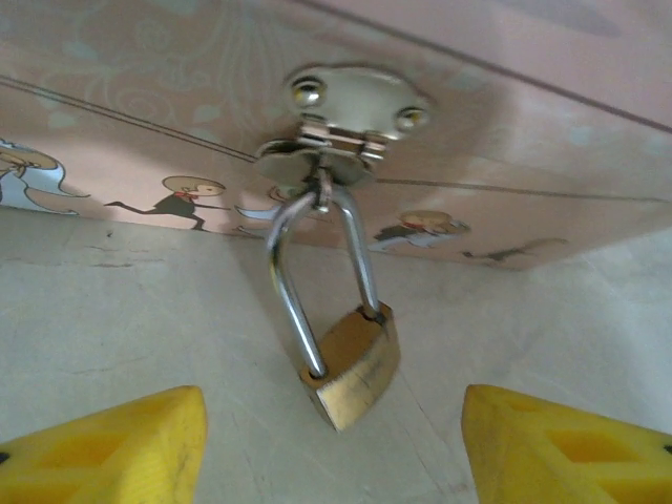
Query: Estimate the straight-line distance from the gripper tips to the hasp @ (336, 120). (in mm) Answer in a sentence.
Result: It's 63 millimetres.
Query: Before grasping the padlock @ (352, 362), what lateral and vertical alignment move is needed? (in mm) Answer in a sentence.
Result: You'd go 5 millimetres right and 3 millimetres up.
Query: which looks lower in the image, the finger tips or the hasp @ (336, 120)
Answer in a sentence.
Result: In the image, the finger tips appear lower than the hasp @ (336, 120).
